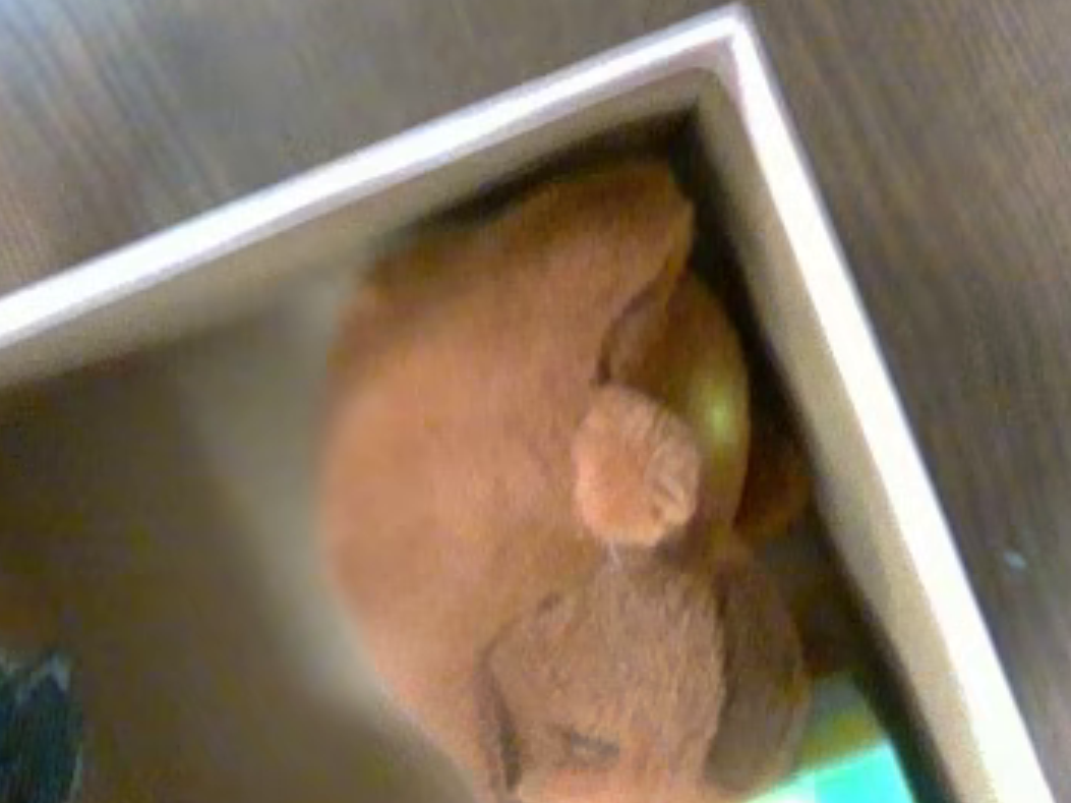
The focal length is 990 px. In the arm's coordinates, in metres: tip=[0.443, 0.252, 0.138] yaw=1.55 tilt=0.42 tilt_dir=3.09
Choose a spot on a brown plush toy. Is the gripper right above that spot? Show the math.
Brown plush toy: pixel (559, 477)
Where the gripper would land: (557, 551)
Offset right in the picture ≈ 0.001 m
Offset up in the picture ≈ 0.012 m
Picture right, in the arm's axes = (cos(yaw), sin(yaw)) = (cos(1.55), sin(1.55)) = (0.021, 1.000)
Picture up, in the arm's axes = (-sin(yaw), cos(yaw)) = (-1.000, 0.021)
Move = offset right × picture right + offset up × picture up = 0.001 × (0.021, 1.000) + 0.012 × (-1.000, 0.021) = (-0.012, 0.001) m
New position = tip + move = (0.443, 0.252) + (-0.012, 0.001) = (0.431, 0.253) m
Length of the move = √((-0.012)² + 0.001²) = 0.012 m
Lined up (within 0.02 m)? 0.012 < 0.02, so yes
